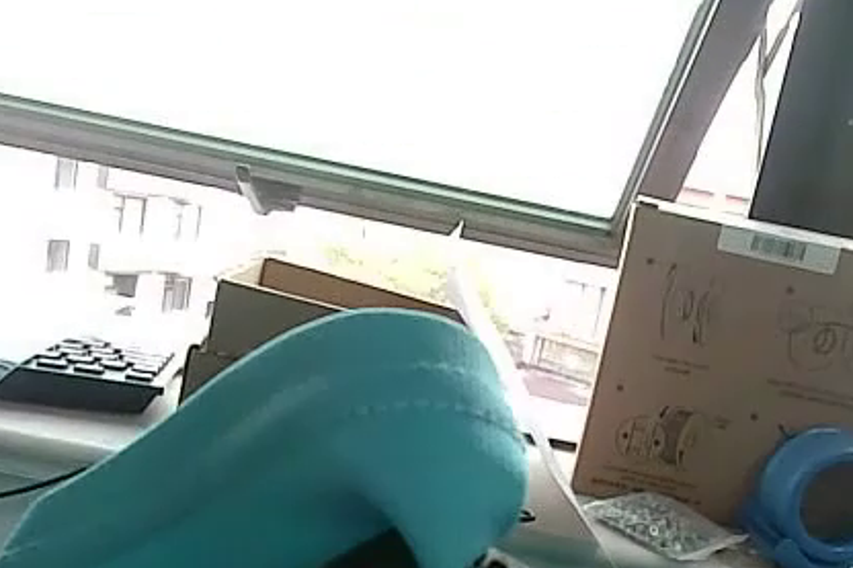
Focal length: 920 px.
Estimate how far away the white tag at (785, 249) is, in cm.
52.6
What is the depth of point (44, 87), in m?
0.81
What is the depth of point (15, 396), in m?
0.56
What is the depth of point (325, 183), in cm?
82.3
